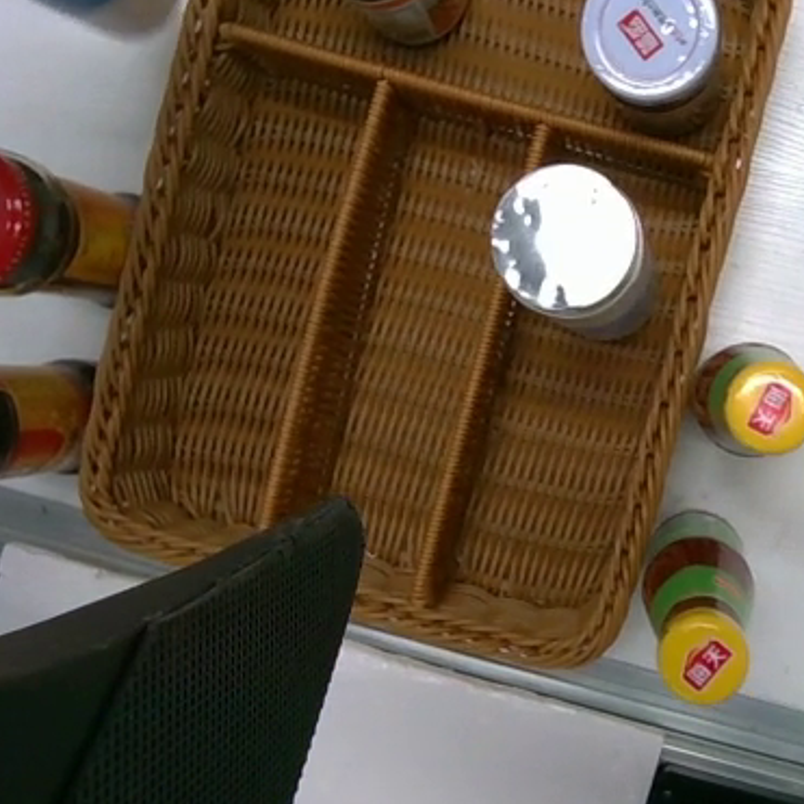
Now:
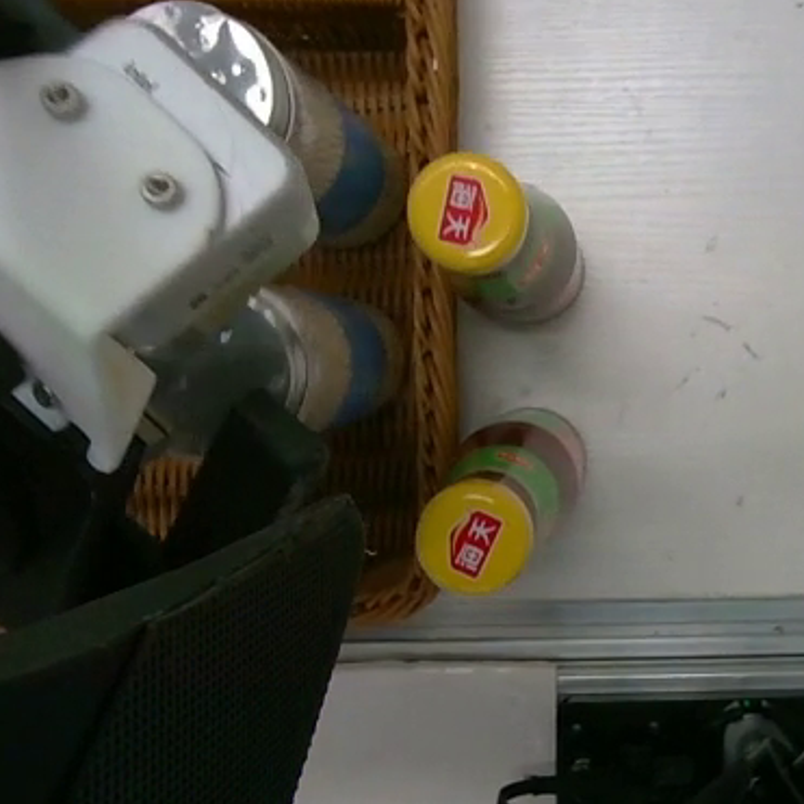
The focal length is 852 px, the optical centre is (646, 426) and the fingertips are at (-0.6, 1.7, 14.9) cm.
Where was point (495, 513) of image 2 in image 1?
[726, 643]
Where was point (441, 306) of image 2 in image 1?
[672, 420]
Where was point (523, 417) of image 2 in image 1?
[709, 526]
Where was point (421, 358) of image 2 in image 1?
[644, 457]
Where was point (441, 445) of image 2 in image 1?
[639, 532]
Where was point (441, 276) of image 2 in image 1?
[683, 396]
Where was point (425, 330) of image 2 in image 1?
[654, 436]
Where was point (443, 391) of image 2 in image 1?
[653, 487]
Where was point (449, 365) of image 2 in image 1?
[663, 468]
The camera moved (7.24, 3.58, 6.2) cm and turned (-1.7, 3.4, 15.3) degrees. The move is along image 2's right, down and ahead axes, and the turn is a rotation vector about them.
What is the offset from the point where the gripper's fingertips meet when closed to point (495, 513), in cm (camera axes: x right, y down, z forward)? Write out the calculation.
Match in image 1: (726, 643)
Lens distortion: small
With the camera's turn undone = (726, 643) rotated by (1.7, -3.4, -15.3) degrees = (726, 594)
Parallax in x = 726 - 495 = 231 px
Pixels from centre = 726 - 646 = 80 px
Depth = (focal length * move right - pixels from centre * move ahead) / parallax = (852 * 7.24 - 80 * 6.2) / 231 = (6168.48 - 496) / 231 = 5672.48 / 231 = 24.6 cm
Right of the camera = (x - centre x) * depth / focal length = (495 - 646) * 24.6 / 852 = -4.4 cm
Down from the camera = (y - centre y) * depth / focal length = (513 - 426) * 24.6 / 852 = 2.5 cm
Offset = (right, down, depth) - fingertips = (-4.4, 2.5, 24.6) - (-0.6, 1.7, 14.9) = (-3.8, 0.8, 9.7) cm
Would closing now pinch that exact spot? no
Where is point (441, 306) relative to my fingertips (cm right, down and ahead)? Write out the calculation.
Match in image 1: (672, 420)
Lens distortion: small
With the camera's turn undone = (672, 420) rotated by (1.7, -3.4, -15.3) degrees = (616, 395)
Parallax in x = 616 - 441 = 175 px
Pixels from centre = 616 - 646 = -30 px
Depth = (focal length * move right - pixels from centre * move ahead) / parallax = (852 * 7.24 - (-30) * 6.2) / 175 = (6168.48 - (-186)) / 175 = 6354.48 / 175 = 36.3 cm
Right of the camera = (x - centre x) * depth / focal length = (441 - 646) * 36.3 / 852 = -8.7 cm
Down from the camera = (y - centre y) * depth / focal length = (306 - 426) * 36.3 / 852 = -5.1 cm
Offset = (right, down, depth) - fingertips = (-8.7, -5.1, 36.3) - (-0.6, 1.7, 14.9) = (-8.1, -6.8, 21.4) cm
Would closing now pinch that exact spot? no
